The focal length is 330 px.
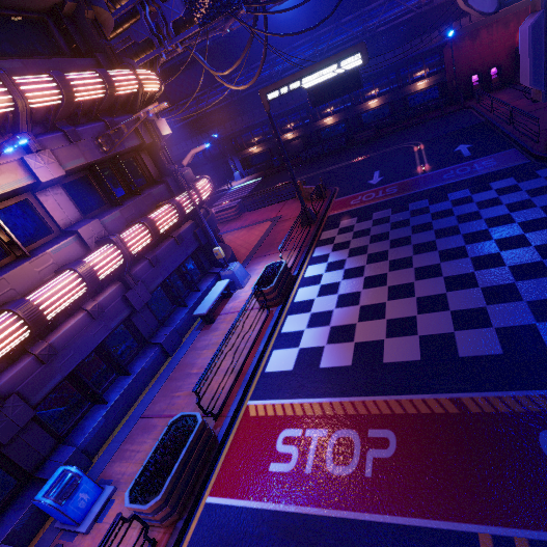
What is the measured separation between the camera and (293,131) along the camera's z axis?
40.0m

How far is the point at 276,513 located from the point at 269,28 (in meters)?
54.1

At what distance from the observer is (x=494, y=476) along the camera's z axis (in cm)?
537

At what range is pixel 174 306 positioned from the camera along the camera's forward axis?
47.4ft

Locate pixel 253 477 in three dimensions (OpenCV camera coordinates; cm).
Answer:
(-43, 459, 728)

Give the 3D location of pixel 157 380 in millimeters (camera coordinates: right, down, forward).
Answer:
(-4055, 3788, 11828)

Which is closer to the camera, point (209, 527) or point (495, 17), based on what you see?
point (209, 527)

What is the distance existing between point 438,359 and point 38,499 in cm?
976

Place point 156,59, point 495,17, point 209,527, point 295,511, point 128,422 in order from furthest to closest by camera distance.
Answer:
point 495,17 → point 156,59 → point 128,422 → point 209,527 → point 295,511

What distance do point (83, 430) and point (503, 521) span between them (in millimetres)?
10439

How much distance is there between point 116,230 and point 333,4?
174ft

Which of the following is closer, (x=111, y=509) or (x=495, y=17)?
(x=111, y=509)

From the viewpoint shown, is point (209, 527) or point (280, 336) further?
point (280, 336)

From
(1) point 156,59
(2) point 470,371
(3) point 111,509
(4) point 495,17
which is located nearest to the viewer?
(2) point 470,371

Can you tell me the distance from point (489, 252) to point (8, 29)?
657 inches

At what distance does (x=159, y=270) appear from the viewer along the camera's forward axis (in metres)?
13.4

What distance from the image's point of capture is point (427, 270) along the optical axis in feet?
37.1

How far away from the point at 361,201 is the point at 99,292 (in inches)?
587

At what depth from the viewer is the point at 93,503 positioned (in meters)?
8.12

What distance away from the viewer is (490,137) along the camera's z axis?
68.1ft

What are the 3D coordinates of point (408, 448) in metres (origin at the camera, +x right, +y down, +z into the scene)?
(2.74, 3.55, 6.39)

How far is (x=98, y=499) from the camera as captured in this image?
8177 millimetres

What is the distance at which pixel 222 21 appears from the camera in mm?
18390
